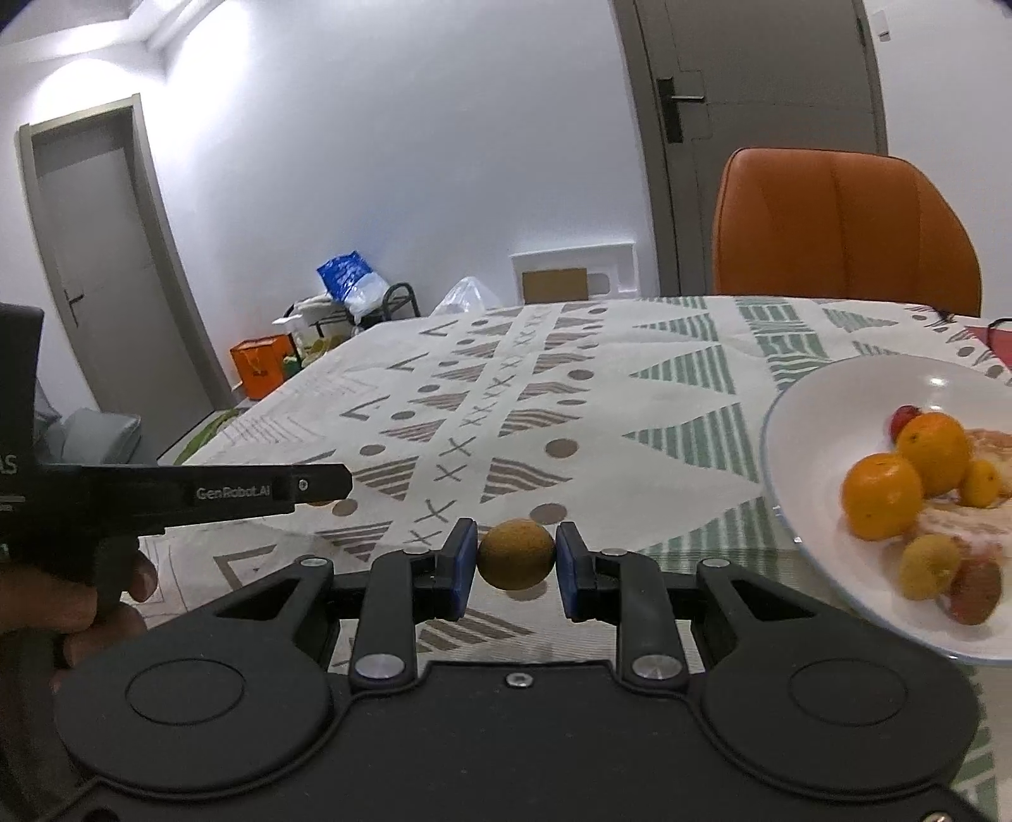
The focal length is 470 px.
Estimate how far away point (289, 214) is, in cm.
189.0
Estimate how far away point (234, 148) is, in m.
1.757
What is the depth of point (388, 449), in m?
0.302
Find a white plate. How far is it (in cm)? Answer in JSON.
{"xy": [830, 418], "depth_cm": 21.2}
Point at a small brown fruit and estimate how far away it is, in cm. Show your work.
Pixel: (518, 549)
Endpoints: (515, 519), (515, 590)
Apparent size = 590 - 519 = 71 px
Physical size: about 2.0 cm
Distance from the camera = focal length * physical size / apparent size = 470 * 2.0 / 71 = 13.2 cm
